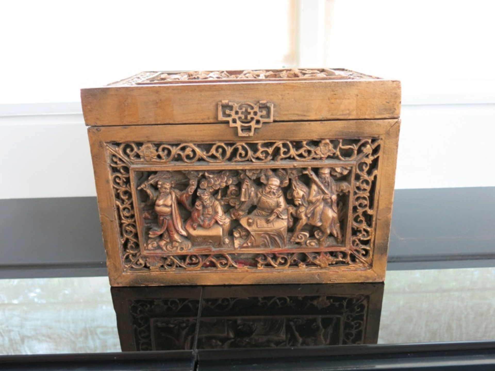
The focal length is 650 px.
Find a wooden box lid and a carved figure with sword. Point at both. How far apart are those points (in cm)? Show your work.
Wooden box lid: at (241, 88), depth ≈ 53.3 cm
Carved figure with sword: at (318, 205), depth ≈ 56.4 cm
Gap in the image plane ≈ 11.8 cm
Depth gap = 56.4 − 53.3 = 3.1 cm
Straight-line distance = √(gap in the image plane² + depth gap²) = √(11.8² + 3.1²) = 12.2 cm
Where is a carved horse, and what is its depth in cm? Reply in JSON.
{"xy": [307, 212], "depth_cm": 56.7}
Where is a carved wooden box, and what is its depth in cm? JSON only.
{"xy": [244, 175], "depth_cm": 56.1}
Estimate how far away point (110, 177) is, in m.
0.557
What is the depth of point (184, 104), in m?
0.535
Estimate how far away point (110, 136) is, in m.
0.544
